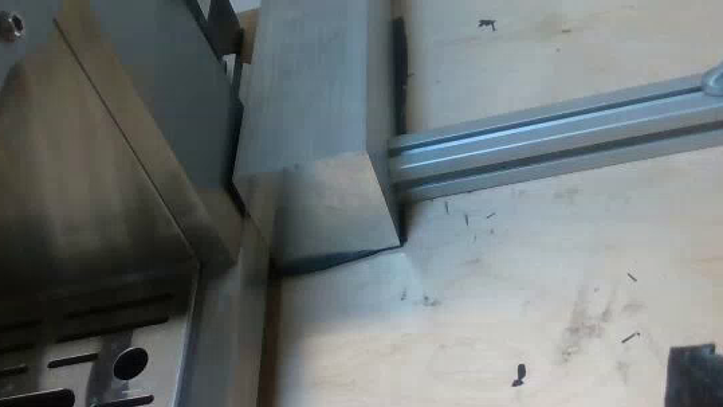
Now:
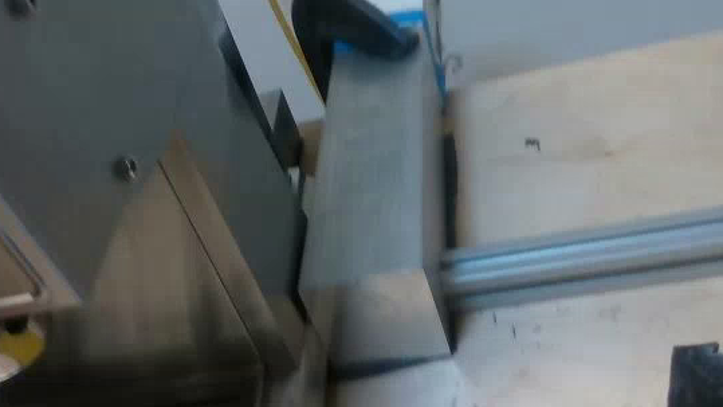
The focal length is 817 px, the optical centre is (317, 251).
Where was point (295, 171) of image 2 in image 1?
[231, 58]
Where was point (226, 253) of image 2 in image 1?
[146, 136]
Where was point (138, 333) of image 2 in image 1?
[59, 231]
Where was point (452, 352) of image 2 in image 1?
[402, 243]
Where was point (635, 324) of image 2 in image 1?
[592, 205]
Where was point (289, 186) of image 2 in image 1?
[223, 74]
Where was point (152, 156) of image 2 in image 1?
[43, 14]
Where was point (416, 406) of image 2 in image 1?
[364, 300]
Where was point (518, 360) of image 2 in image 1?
[470, 248]
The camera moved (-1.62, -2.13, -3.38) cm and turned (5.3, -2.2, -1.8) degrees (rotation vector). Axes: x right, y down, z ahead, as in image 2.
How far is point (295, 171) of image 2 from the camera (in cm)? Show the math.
Match in image 1: (231, 58)
Lens distortion: small
With the camera's turn undone = (231, 58) rotated by (-5.3, 2.2, 1.8) degrees = (269, 135)
Disparity in y = 135 − 171 = -36 px
Pixels from centre = 135 − 251 = -116 px
Depth = (focal length × move down − pixels from centre × move ahead) ÷ disparity = (817 × (-2.13) − (-116) × (-3.38)) ÷ (-36) = (-1740.21 − 392.08) ÷ (-36) = -2132.29 ÷ (-36) = 59.2 cm
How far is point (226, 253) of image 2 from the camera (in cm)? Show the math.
Match in image 1: (146, 136)
Lens distortion: small
With the camera's turn undone = (146, 136) rotated by (-5.3, 2.2, 1.8) degrees = (182, 208)
Disparity in y = 208 − 253 = -45 px
Pixels from centre = 208 − 251 = -43 px
Depth = (focal length × move down − pixels from centre × move ahead) ÷ disparity = (817 × (-2.13) − (-43) × (-3.38)) ÷ (-45) = (-1740.21 − 145.34) ÷ (-45) = -1885.55 ÷ (-45) = 41.9 cm
